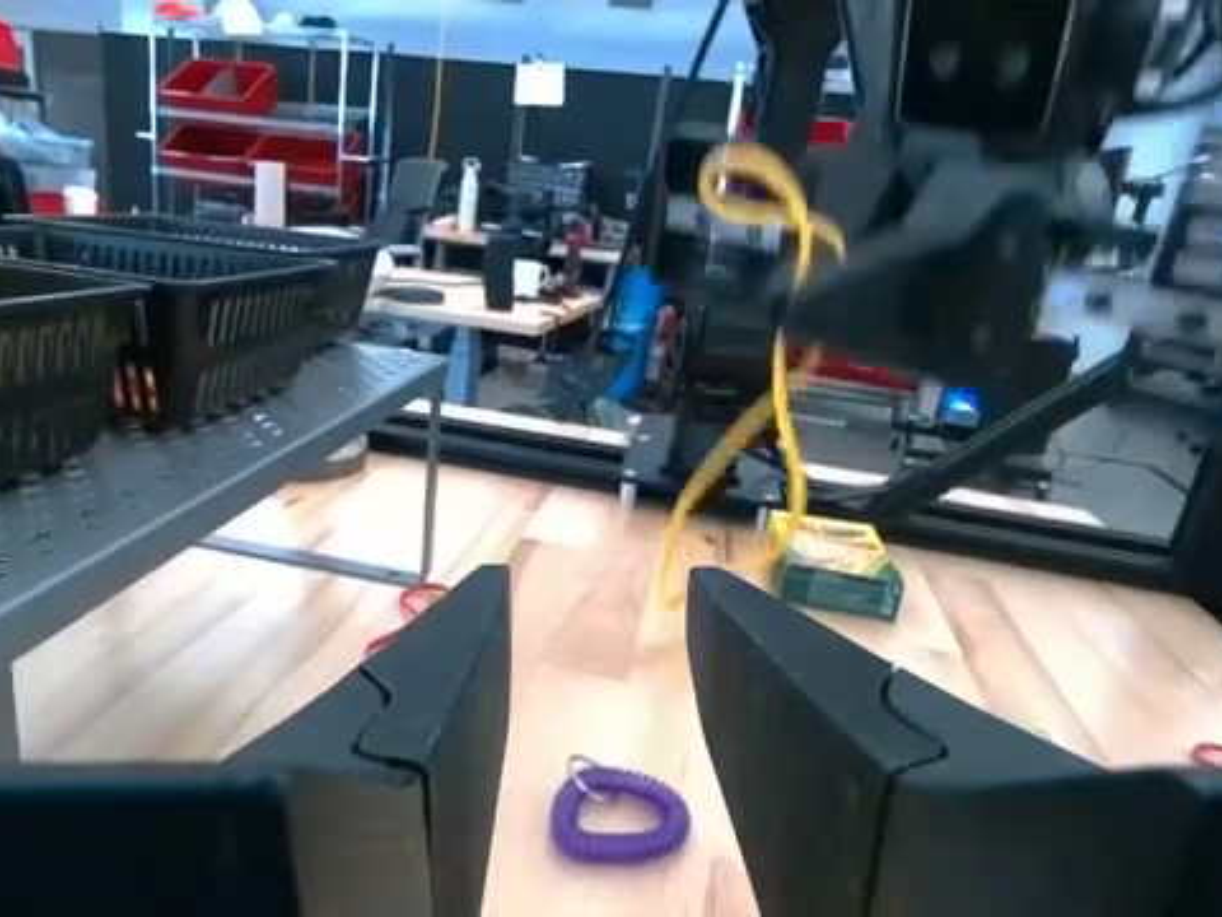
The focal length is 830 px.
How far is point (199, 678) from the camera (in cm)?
37.8
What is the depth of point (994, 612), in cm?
53.7
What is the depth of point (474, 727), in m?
0.077
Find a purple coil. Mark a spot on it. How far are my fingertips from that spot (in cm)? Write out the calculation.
Where the fingertips would meet: pixel (605, 610), depth ≈ 11.0 cm
Purple coil: pixel (632, 849), depth ≈ 30.0 cm
Ahead = object depth − fingertip depth = 30.0 − 11.0 = 19.0 cm
Right of the fingertips ≈ 2.8 cm
Down from the fingertips ≈ 12.1 cm
Straight-line distance = √(ahead² + right² + down²) = √(19.0² + 2.8² + 12.1²) = 22.7 cm
